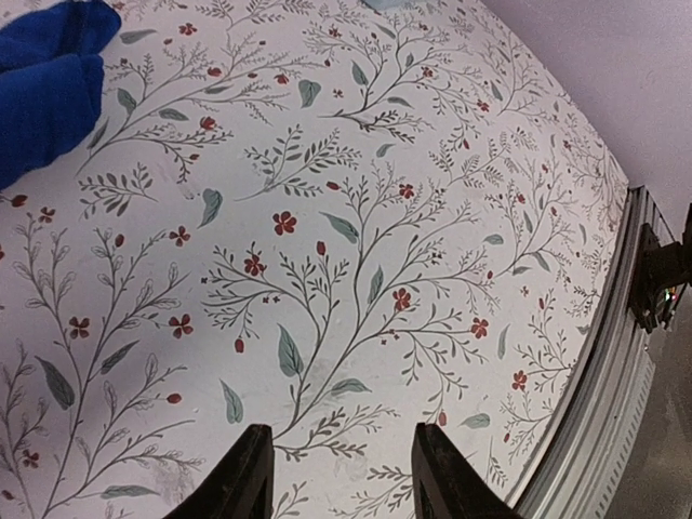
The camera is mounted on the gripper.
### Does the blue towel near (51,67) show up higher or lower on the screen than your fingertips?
Higher

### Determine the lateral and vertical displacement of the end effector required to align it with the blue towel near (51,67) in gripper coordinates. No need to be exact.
Left by 166 mm, then up by 120 mm

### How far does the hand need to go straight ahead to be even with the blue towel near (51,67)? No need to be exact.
~113 mm

